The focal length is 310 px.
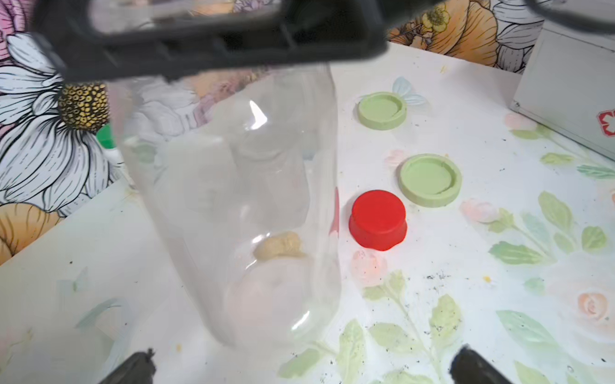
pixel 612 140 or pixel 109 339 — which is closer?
pixel 109 339

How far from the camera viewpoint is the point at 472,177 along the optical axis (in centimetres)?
43.1

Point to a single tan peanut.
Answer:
(278, 246)

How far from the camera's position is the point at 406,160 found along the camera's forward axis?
1.542 feet

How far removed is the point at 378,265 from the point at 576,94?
340 mm

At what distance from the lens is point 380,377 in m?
0.296

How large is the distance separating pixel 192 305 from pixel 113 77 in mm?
341

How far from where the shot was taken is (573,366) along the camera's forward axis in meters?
0.282

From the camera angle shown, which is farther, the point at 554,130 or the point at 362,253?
the point at 554,130

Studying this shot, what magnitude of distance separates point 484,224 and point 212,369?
351 millimetres

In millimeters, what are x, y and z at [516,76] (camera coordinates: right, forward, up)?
(369, 549, 191)

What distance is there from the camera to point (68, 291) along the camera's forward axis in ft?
1.321

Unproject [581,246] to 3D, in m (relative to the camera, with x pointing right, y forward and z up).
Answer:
(0.308, 0.348, -0.058)

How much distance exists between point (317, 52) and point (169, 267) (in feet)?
1.338

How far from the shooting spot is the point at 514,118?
486mm

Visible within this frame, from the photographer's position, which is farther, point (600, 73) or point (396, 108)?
point (396, 108)

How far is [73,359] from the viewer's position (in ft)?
1.139

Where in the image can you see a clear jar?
[238,215]

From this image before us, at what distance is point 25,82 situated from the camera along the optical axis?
39.7 centimetres
